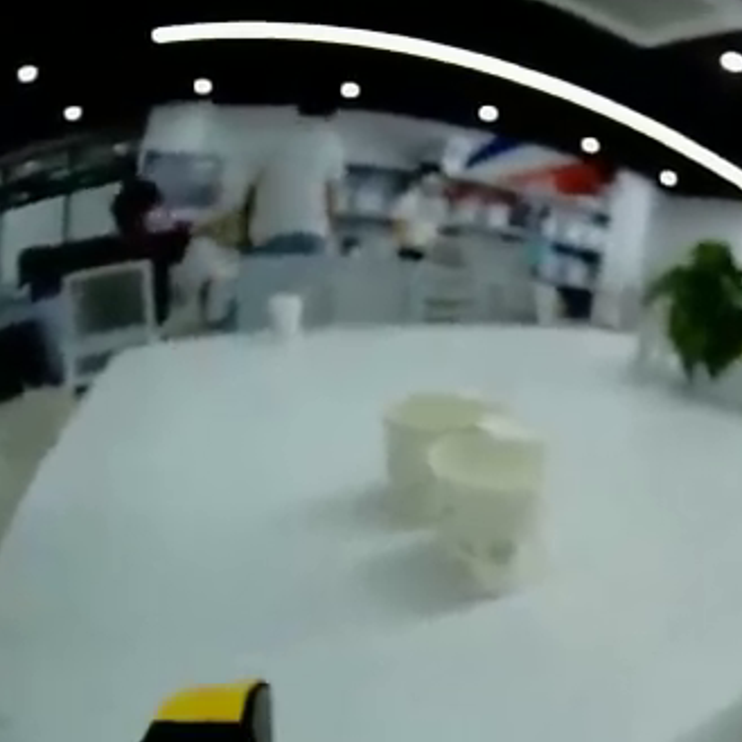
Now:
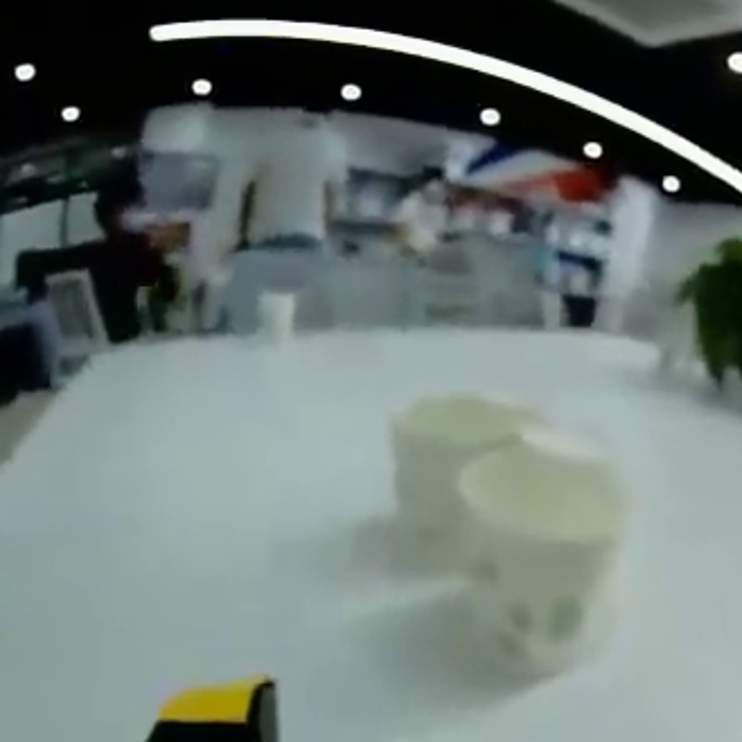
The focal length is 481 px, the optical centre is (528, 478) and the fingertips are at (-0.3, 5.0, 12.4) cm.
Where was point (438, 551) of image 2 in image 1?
[430, 537]
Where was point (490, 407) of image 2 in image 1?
[475, 403]
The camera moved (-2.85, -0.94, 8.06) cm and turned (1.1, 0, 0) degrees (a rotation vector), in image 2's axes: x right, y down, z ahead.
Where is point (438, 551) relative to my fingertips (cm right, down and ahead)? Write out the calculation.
Same point in image 1: (430, 537)
Lens distortion: small
Without the rotation = (430, 537) rotated by (-1.1, 0, 0) degrees = (430, 546)
Disparity in x = 430 − 438 = -8 px, too small to triangulate
Depth by eye ≈ 27.1 cm
Right of the camera ≈ -5.2 cm
Down from the camera ≈ 4.2 cm
Offset = (right, down, depth) − fingertips = (-5.2, 4.2, 27.1) − (-0.3, 5.0, 12.4) = (-4.9, -0.8, 14.7) cm
Between the fingers? no
